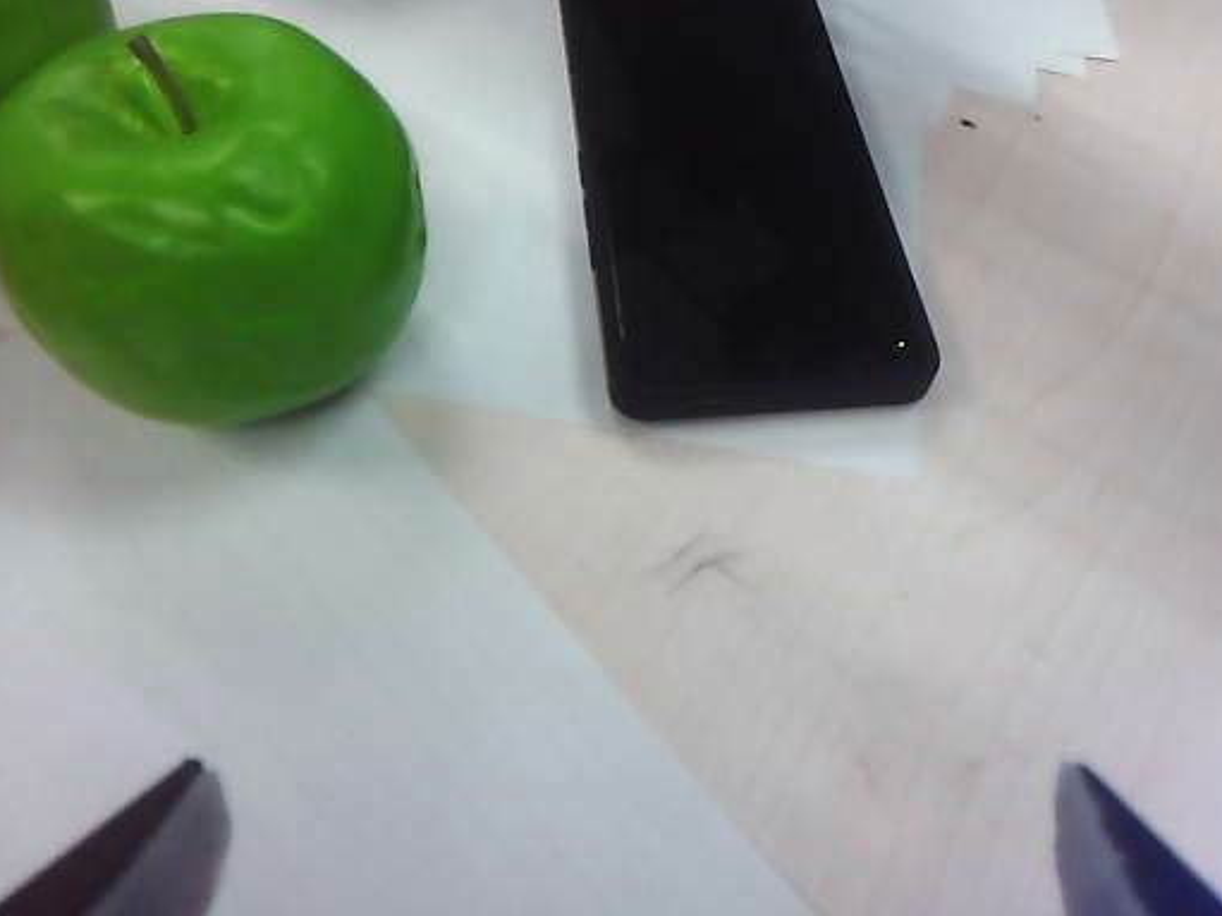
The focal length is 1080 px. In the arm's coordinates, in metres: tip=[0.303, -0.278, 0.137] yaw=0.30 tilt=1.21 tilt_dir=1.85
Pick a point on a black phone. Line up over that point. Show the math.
Black phone: pixel (730, 187)
Going straight down, the gripper lands: below the image
Gap right in the image: about 0.011 m
Gap up in the image: about 0.184 m
Image right, in the arm's axes = (cos(yaw), sin(yaw)) = (cos(0.30), sin(0.30)) = (0.955, 0.296)
Image up, in the arm's axes = (-sin(yaw), cos(yaw)) = (-0.296, 0.955)
Move = gap right * image right + gap up * image up = 0.011 * (0.955, 0.296) + 0.184 * (-0.296, 0.955) = (-0.044, 0.179) m
Target = tip + move = (0.303, -0.278) + (-0.044, 0.179) = (0.259, -0.099) m
Distance to move = sqrt((-0.044)^2 + 0.179^2) = 0.184 m
Lined up before moving (within 0.02 m)? 0.184 >= 0.02, so no
